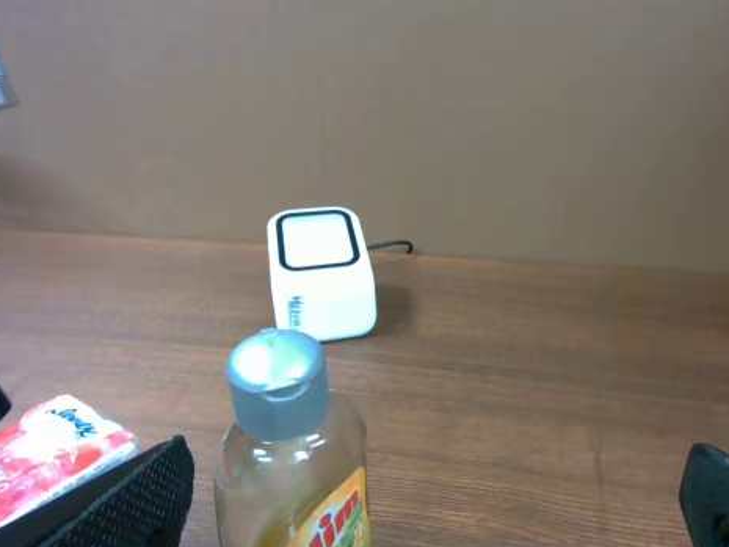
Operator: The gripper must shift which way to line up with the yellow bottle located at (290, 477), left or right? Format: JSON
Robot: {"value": "left"}
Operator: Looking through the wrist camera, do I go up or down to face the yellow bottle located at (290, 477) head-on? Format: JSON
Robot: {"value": "down"}
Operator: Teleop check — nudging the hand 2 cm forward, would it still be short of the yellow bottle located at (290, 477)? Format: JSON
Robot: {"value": true}
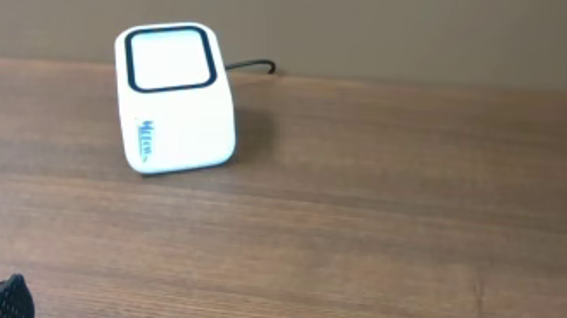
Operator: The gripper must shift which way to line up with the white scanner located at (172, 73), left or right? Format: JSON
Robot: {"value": "left"}
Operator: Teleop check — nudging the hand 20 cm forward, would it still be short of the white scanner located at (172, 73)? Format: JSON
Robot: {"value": true}
